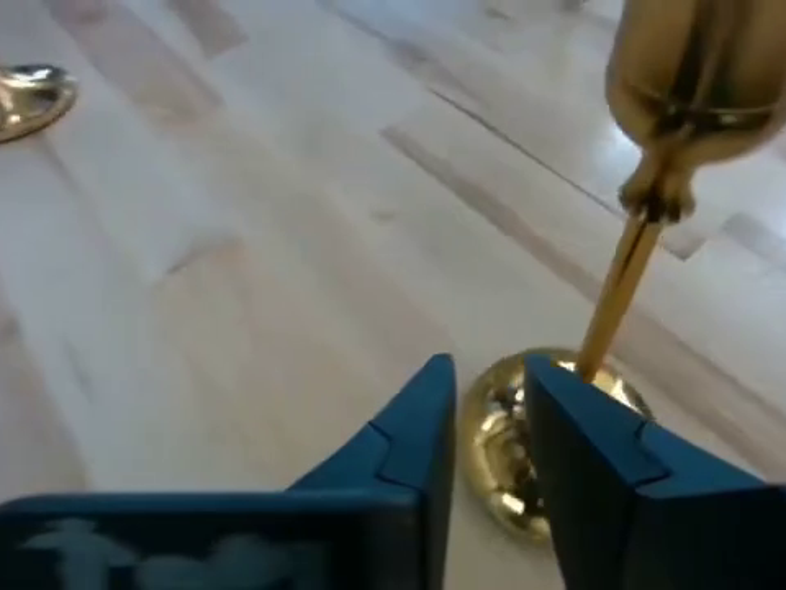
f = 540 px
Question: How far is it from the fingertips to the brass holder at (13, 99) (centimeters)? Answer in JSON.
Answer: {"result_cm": 32.5}

